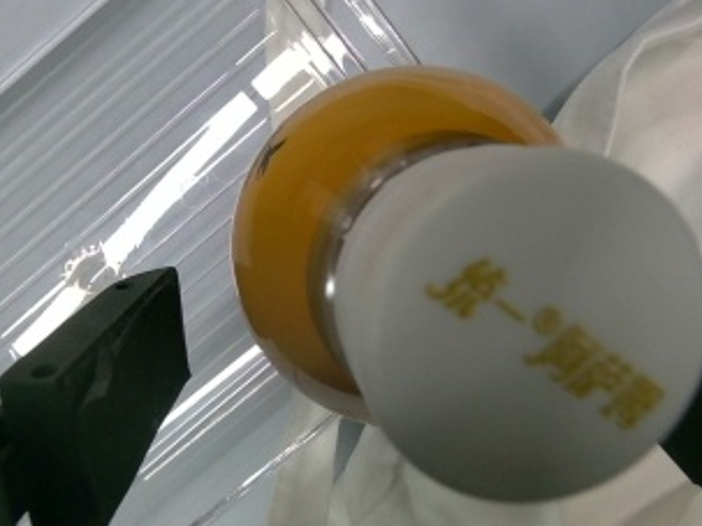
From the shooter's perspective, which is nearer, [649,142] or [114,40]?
[649,142]

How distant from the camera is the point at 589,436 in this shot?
0.048 meters

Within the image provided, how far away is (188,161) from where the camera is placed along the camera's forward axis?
19.9 centimetres

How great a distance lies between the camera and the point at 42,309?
7.99 inches

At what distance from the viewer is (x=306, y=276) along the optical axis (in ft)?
0.245

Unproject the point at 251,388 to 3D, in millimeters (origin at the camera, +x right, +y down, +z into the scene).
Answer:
(-44, 55, 218)

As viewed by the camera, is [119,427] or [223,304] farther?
[223,304]

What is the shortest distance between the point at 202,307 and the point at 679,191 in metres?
0.176

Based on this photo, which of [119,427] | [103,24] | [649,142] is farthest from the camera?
[103,24]

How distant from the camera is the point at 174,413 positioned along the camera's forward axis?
0.217 metres

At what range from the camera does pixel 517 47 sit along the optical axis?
0.208 m

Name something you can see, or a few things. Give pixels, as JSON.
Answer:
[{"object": "clear plastic tray", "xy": [70, 156]}]

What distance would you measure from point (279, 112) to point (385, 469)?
161 mm

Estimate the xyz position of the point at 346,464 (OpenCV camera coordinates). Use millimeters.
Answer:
(-2, 91, 227)

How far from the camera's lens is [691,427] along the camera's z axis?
76 millimetres

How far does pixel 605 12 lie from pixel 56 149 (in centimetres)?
23.1

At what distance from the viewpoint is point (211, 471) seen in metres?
0.224

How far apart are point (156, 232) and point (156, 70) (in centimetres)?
6.4
